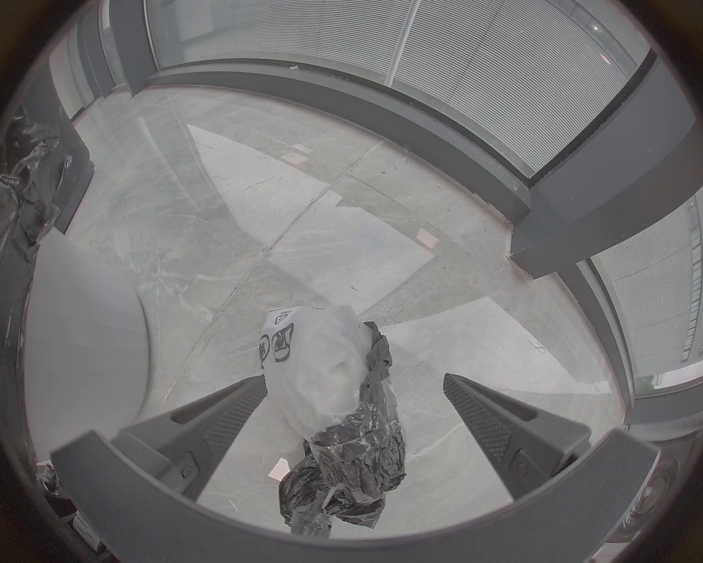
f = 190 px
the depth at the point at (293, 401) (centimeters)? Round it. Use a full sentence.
The picture puts the point at (293, 401) at a depth of 9 cm.

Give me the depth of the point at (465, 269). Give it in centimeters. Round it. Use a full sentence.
The point at (465, 269) sits 21 cm from the camera.

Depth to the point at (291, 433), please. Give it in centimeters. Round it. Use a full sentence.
From where the picture was taken, the point at (291, 433) is about 14 cm away.

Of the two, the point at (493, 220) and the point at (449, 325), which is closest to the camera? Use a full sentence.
Looking at the point at (493, 220) and the point at (449, 325), the camera sits closer to the point at (449, 325).

